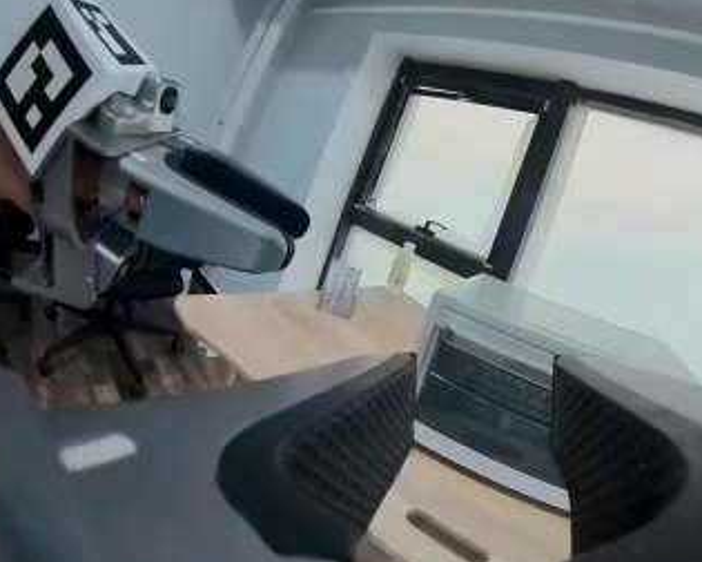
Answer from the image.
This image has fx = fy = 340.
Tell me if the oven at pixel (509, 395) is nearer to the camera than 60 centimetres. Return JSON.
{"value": true}

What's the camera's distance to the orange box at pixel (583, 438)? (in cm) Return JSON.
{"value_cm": null}

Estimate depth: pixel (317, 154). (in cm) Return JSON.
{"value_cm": 161}

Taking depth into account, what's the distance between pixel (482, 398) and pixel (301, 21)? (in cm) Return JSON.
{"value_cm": 225}

